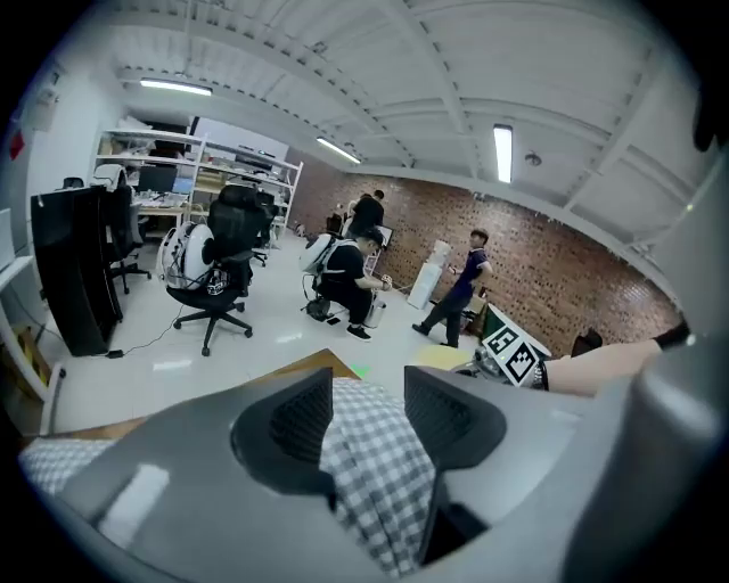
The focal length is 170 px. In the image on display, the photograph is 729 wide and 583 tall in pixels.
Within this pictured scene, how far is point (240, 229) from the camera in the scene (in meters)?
1.083

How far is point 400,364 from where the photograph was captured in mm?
1507

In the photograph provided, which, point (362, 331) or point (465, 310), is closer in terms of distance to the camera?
point (362, 331)

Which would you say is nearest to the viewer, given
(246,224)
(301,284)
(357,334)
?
(246,224)

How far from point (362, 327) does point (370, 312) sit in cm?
18.7

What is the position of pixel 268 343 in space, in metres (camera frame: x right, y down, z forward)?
(-0.774, 0.442, 1.204)

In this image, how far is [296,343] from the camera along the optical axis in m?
1.328

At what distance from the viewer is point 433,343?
202.0 cm

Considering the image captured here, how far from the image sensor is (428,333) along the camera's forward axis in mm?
2130

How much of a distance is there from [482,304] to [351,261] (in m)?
2.043

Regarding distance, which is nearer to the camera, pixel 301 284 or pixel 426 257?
pixel 301 284

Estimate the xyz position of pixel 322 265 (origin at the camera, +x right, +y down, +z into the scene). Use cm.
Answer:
(-40.0, -19.0, 151.8)

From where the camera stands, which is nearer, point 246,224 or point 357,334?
point 246,224

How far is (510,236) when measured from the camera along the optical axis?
227.4 cm

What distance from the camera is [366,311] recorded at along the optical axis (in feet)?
5.409

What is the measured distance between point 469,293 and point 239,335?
7.220ft

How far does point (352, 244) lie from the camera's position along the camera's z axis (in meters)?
1.514

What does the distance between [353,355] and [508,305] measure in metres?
2.510

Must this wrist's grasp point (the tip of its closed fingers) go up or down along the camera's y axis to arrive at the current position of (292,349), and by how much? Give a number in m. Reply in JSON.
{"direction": "down", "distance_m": 0.438}

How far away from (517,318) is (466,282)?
1476 mm

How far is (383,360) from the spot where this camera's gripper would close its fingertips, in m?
1.525

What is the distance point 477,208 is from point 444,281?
1.450m

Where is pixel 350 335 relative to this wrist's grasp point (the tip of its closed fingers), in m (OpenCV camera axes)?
(-0.179, 0.432, 1.570)

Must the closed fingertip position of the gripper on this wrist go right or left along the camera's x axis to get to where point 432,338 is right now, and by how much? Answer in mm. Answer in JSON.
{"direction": "right", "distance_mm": 833}

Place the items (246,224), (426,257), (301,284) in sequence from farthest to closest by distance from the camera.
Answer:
(426,257), (301,284), (246,224)

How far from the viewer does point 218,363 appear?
86.1 cm

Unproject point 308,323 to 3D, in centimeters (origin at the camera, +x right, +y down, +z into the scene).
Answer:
(-57.5, 36.1, 160.5)
